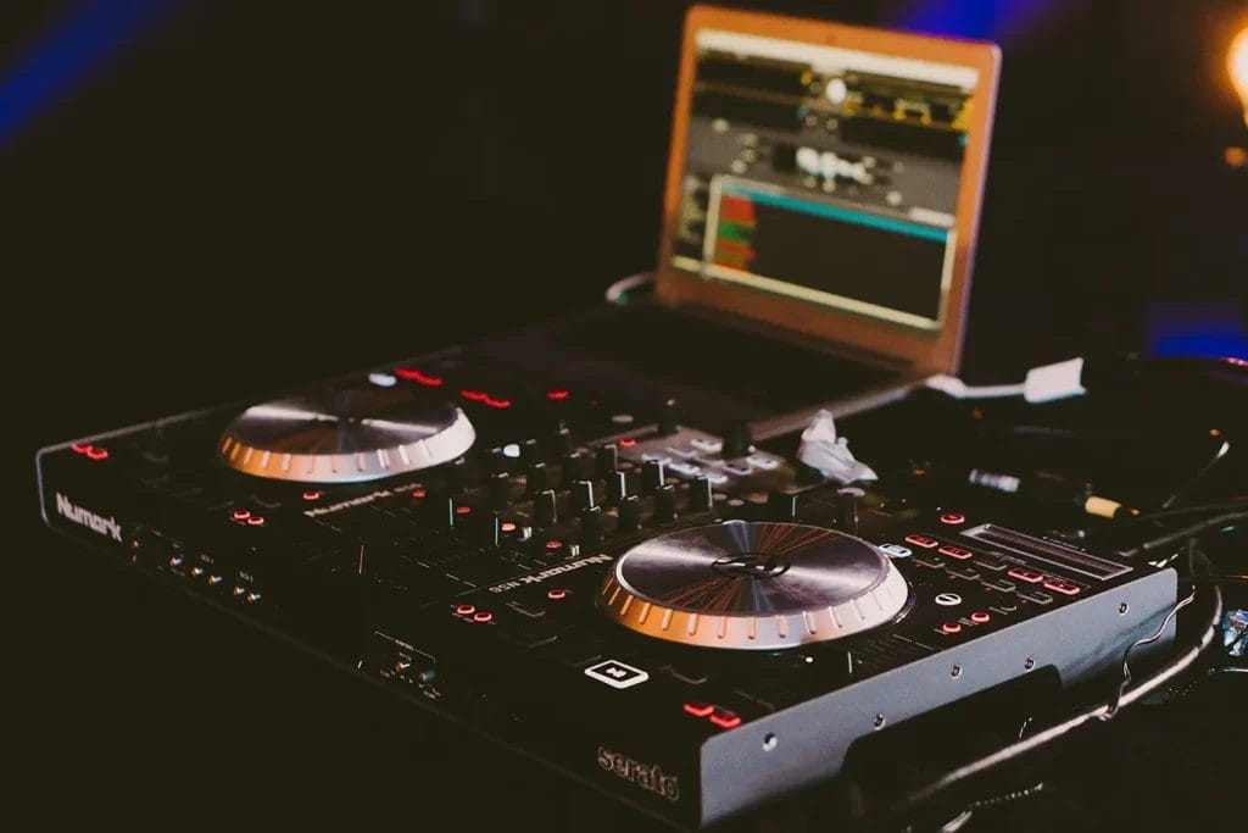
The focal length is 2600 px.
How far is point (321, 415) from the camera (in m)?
1.603
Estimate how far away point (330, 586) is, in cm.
142.1
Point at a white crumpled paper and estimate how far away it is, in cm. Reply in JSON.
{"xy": [831, 453], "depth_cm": 154.3}
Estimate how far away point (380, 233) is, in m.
2.366
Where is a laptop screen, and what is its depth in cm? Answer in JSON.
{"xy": [824, 175], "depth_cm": 179.6}
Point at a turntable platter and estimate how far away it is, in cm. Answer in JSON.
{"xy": [752, 586], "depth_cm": 133.6}
